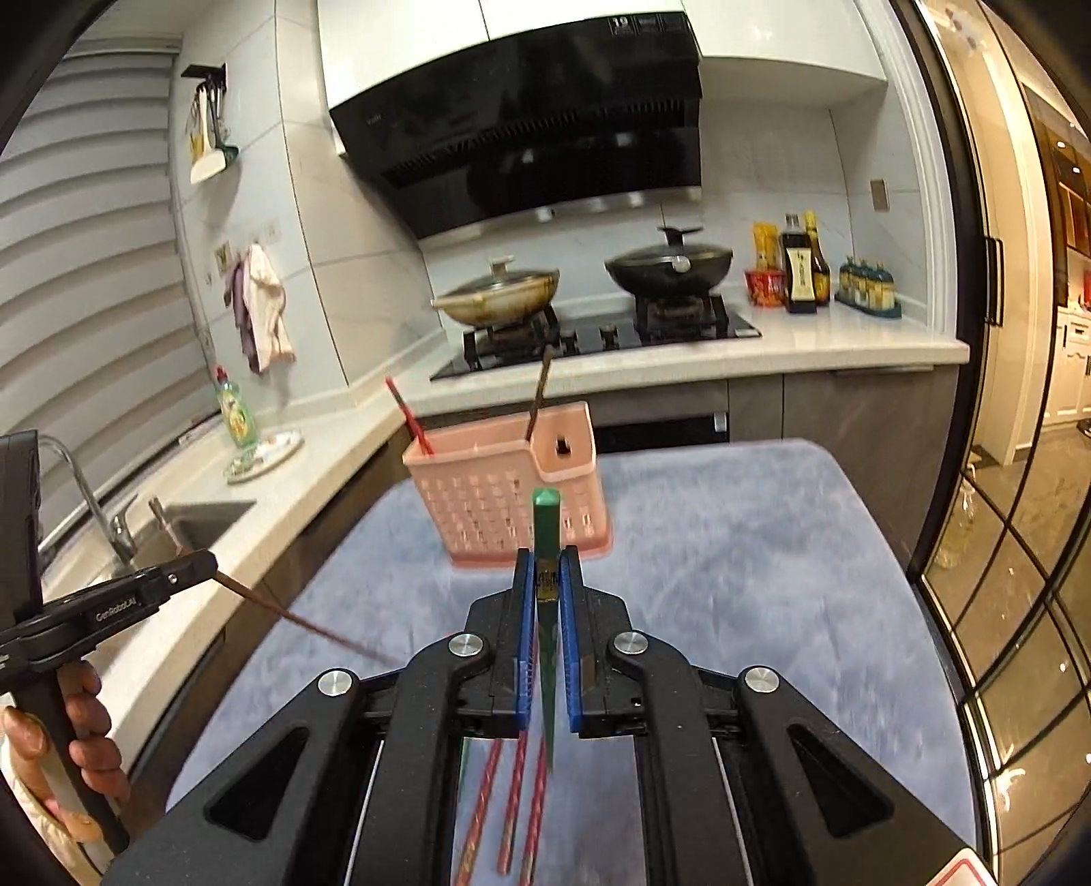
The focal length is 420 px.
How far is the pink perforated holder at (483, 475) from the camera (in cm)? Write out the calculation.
True span ~ 17.9 cm
Edge pixels: (427, 509), (598, 476)
Span in the image = sqrt((598 - 427)**2 + (509 - 476)**2) = 174 px
Depth = focal length * true span / span in the image = 420 * 17.9 / 174 = 43.2 cm
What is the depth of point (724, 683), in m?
0.066
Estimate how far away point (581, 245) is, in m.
1.191
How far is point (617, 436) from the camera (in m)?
0.859
